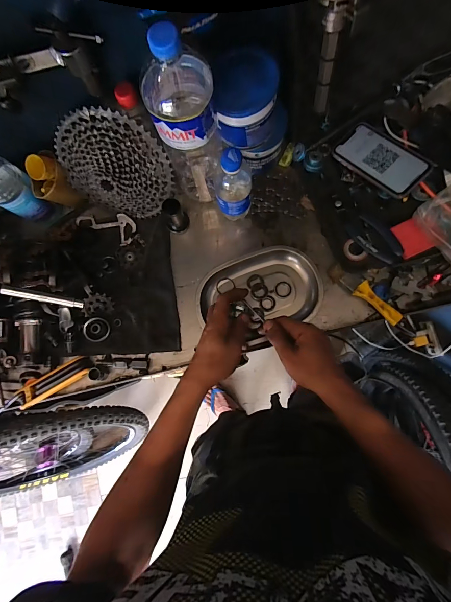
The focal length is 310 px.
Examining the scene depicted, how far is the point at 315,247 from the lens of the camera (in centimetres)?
57.0

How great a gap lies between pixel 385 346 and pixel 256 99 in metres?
0.90

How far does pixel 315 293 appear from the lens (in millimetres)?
538

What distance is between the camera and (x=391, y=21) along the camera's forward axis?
46.1 cm

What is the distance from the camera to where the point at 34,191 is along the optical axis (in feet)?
1.75

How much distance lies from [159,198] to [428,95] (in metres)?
0.48

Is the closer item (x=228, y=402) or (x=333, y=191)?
(x=333, y=191)

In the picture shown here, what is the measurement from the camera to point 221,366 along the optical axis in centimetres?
41.5

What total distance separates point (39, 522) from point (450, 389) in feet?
5.57

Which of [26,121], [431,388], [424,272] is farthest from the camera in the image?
[431,388]

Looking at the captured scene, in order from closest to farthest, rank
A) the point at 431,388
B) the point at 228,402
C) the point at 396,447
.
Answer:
the point at 396,447, the point at 431,388, the point at 228,402

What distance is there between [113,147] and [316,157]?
1.101 feet

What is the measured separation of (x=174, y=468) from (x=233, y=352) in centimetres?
16.7

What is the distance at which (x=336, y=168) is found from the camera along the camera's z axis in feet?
1.78

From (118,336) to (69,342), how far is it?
0.09 metres

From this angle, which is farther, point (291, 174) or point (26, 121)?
point (291, 174)

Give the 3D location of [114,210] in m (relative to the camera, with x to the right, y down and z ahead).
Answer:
(-0.213, -0.172, 0.585)

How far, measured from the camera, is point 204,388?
0.41 meters

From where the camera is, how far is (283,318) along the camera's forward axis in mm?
461

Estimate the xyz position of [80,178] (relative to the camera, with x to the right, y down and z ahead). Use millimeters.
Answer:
(-254, -214, 536)

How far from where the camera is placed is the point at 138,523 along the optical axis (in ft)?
1.16

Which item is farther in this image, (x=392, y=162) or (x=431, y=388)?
(x=431, y=388)

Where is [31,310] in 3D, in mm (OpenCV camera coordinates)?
(-358, 18, 565)
